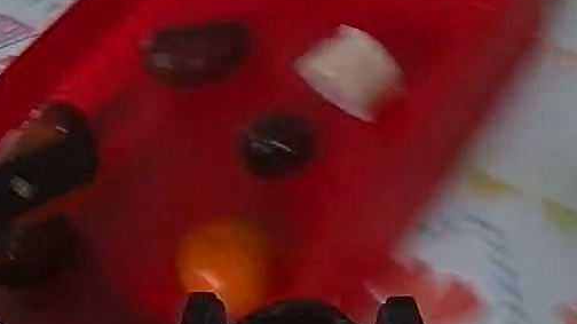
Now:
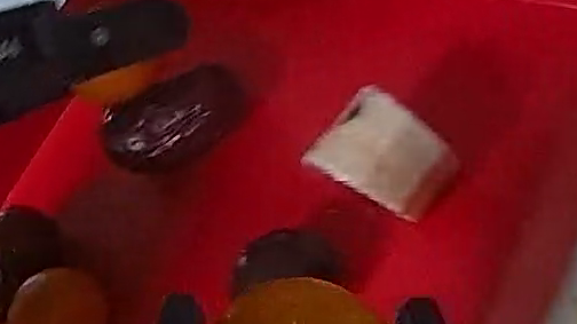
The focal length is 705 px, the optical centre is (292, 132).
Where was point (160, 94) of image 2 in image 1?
[187, 32]
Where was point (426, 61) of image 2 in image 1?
[381, 29]
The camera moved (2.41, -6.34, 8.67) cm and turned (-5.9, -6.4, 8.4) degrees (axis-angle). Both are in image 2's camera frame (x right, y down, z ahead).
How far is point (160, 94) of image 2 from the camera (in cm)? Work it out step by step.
In image 1: (187, 32)
Lens distortion: small
With the camera's turn undone = (187, 32) rotated by (5.9, 6.4, -8.4) degrees = (246, -31)
Parallax in y = -31 - 94 = -125 px
Pixels from centre = -31 - 132 = -163 px
Depth = (focal length × move down - pixels from centre × move ahead) / parallax = (705 × (-6.34) - (-163) × 8.67) / (-125) = (-4469.7 - (-1413.21)) / (-125) = -3056.49 / (-125) = 24.5 cm
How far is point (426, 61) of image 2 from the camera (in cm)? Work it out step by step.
In image 1: (381, 29)
Lens distortion: small
With the camera's turn undone = (381, 29) rotated by (5.9, 6.4, -8.4) degrees = (443, -68)
Parallax in y = -68 - 61 = -129 px
Pixels from centre = -68 - 132 = -200 px
Depth = (focal length × move down - pixels from centre × move ahead) / parallax = (705 × (-6.34) - (-200) × 8.67) / (-129) = (-4469.7 - (-1734)) / (-129) = -2735.7 / (-129) = 21.2 cm
